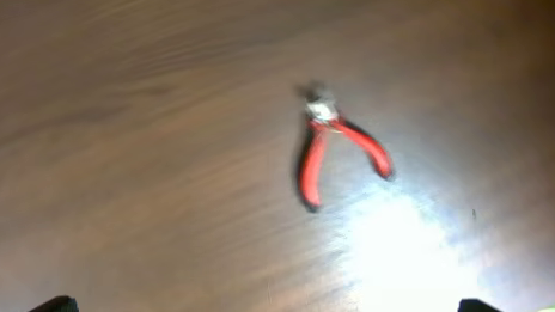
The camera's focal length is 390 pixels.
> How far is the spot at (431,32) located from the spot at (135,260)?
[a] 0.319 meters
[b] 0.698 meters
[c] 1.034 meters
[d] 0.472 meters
a
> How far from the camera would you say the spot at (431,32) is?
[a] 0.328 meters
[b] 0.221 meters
a
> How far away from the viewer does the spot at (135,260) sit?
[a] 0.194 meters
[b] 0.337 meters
b
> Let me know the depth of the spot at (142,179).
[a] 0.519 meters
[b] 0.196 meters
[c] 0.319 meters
c
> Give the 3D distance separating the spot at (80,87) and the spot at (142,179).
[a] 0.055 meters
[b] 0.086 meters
b
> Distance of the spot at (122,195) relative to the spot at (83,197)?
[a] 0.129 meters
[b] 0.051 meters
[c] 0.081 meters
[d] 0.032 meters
d
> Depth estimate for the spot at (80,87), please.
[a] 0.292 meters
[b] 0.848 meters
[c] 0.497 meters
a
